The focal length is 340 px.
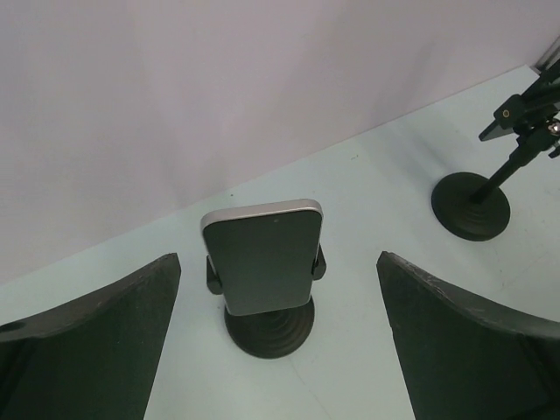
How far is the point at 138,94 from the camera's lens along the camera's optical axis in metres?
0.311

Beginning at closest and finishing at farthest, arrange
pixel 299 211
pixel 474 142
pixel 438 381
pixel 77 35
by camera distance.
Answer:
pixel 438 381
pixel 299 211
pixel 77 35
pixel 474 142

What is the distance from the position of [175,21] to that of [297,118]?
8.35 inches

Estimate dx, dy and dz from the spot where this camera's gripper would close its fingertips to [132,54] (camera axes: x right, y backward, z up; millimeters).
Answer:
(-122, -129, 148)

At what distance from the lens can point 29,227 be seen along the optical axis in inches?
14.95

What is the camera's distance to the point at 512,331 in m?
0.064

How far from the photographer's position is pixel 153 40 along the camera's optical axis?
27.7 centimetres

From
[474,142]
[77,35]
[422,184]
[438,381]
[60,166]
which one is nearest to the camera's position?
[438,381]

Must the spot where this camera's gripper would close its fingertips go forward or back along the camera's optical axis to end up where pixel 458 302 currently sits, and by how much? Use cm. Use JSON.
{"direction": "back", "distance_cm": 6.1}

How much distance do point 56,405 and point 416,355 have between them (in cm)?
9.6

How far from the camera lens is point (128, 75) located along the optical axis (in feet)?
0.955

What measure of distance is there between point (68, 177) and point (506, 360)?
392mm

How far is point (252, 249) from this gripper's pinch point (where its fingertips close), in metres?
0.067

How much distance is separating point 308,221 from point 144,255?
1.100 feet

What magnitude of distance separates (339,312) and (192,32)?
0.350m

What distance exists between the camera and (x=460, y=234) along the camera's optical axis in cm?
48.7

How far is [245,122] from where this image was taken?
1.350 ft

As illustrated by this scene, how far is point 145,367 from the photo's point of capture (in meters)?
0.113

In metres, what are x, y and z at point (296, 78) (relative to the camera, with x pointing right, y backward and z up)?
(0.015, -0.391, 0.154)

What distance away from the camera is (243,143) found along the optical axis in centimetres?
44.1

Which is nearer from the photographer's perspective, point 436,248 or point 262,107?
point 262,107

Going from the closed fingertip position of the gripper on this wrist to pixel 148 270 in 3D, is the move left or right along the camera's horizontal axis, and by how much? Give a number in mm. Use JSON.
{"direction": "left", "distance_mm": 46}

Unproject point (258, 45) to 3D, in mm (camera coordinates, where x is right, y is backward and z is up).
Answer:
(-24, -330, 163)

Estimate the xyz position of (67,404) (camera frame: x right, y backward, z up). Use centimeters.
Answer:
(-4.7, -7.4, -4.2)

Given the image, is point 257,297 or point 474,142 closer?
point 257,297

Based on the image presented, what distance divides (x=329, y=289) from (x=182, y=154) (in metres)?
0.251
